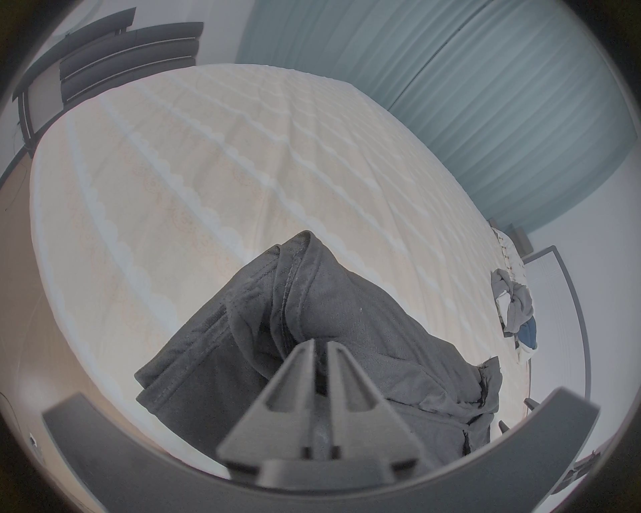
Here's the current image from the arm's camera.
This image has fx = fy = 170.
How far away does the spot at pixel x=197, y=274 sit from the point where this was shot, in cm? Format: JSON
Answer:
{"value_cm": 11.5}
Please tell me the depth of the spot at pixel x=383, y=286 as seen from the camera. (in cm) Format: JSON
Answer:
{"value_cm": 19.3}
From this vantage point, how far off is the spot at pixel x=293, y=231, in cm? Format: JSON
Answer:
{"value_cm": 17.0}
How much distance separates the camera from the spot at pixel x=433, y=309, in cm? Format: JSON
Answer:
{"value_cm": 22.2}
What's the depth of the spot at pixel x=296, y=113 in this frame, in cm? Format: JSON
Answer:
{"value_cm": 28.1}
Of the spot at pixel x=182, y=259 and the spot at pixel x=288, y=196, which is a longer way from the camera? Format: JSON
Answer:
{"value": "spot at pixel x=288, y=196"}
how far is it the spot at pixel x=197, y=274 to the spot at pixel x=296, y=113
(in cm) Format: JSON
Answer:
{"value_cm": 34.5}
